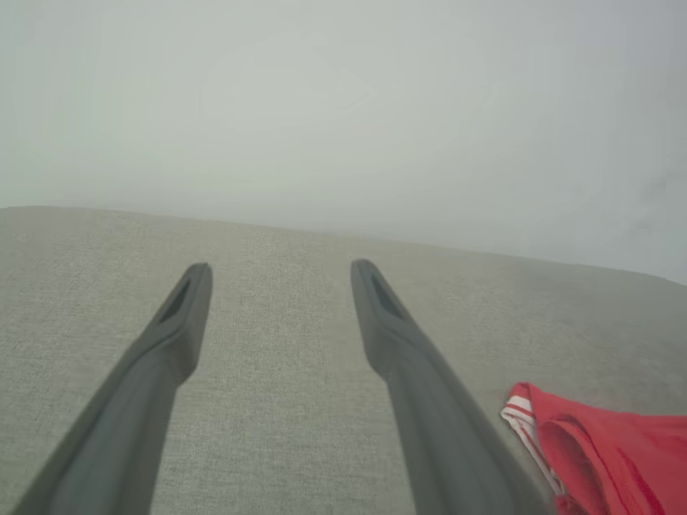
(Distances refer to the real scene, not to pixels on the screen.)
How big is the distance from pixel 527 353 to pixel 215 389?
0.907 ft

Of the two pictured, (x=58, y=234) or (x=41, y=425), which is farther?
(x=58, y=234)

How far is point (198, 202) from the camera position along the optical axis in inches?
24.56

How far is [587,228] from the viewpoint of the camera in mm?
768

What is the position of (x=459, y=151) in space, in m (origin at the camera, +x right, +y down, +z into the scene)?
(0.201, -0.187, 0.638)

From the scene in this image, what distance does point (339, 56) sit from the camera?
1.734ft

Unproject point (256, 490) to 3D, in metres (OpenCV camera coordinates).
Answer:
(-0.049, 0.132, 0.196)

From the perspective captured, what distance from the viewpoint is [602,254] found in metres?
0.811

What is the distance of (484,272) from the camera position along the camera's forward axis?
0.470 m

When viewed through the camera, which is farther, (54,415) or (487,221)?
(487,221)

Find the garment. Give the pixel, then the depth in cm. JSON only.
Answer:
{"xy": [643, 450], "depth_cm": 26.6}

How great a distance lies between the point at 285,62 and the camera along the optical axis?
521 millimetres

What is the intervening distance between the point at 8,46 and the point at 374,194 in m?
0.638

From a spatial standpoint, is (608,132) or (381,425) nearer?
(381,425)

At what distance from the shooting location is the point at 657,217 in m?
0.777

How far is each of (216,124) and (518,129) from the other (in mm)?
513

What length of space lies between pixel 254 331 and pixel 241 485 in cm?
11.9

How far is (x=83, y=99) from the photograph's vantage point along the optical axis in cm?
50.5
